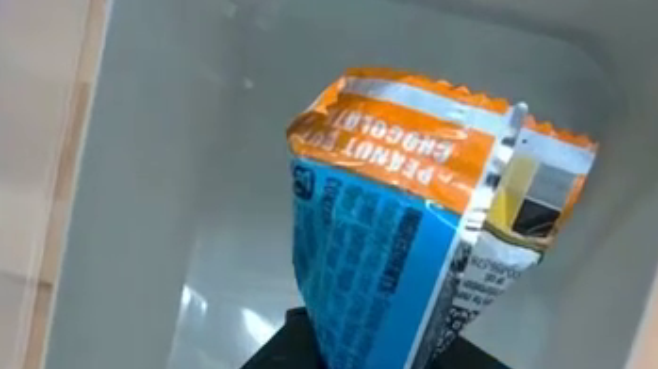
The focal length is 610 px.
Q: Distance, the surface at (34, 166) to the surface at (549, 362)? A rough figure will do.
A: It comes to 0.19 metres.
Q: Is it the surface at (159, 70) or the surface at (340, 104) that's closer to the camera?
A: the surface at (340, 104)
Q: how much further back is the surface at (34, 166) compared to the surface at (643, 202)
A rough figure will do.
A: Roughly 0.06 metres.
